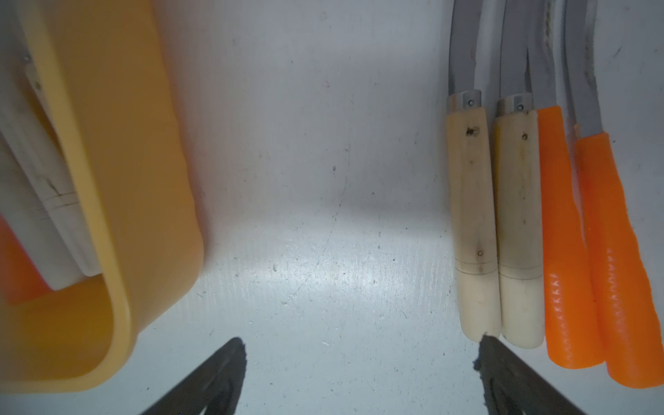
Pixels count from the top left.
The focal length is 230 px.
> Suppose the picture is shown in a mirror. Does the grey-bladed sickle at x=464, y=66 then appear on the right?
no
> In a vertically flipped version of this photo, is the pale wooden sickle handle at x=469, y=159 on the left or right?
right
